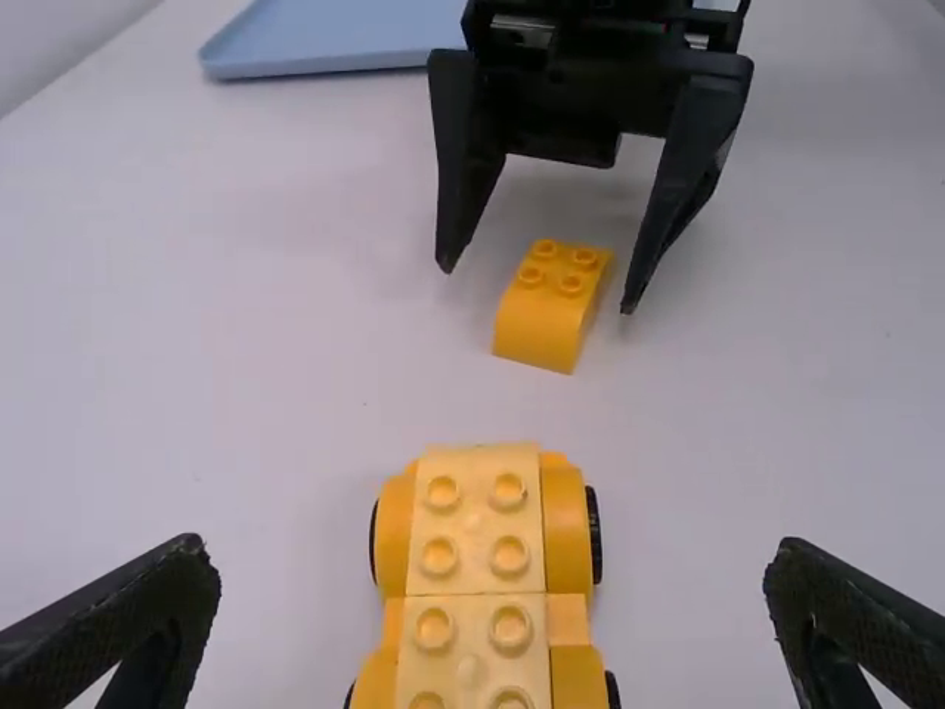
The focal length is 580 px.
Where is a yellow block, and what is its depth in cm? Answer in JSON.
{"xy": [474, 650], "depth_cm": 12.0}
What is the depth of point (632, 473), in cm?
18.8
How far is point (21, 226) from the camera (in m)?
0.327
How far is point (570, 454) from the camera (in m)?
0.195
